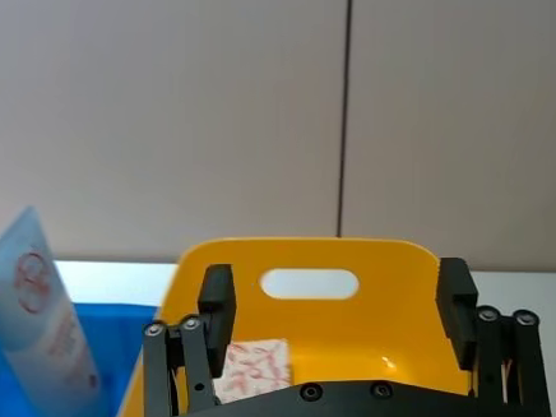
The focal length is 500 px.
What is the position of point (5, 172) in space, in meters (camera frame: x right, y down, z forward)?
(-0.284, -0.037, 0.545)

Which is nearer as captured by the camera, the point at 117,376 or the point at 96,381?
the point at 96,381

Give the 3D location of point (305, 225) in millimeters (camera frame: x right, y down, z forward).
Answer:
(31, 19, 559)

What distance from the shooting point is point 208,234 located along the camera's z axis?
22.51 inches

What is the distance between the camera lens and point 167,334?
0.517ft

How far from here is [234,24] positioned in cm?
45.6

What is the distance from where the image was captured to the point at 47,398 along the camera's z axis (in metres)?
0.347

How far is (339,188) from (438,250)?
141 mm

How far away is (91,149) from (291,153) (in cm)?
20.4

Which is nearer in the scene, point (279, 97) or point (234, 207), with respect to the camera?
point (279, 97)

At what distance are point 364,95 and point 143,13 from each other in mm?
213

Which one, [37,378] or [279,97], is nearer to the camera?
[37,378]

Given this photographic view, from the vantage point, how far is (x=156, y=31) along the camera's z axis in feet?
1.520

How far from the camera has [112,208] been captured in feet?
1.842

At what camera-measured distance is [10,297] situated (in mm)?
302

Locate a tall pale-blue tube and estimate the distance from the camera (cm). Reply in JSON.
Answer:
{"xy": [41, 338], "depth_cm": 32.6}

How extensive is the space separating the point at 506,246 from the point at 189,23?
1.358 ft

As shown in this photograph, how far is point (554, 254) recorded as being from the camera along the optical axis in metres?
0.559
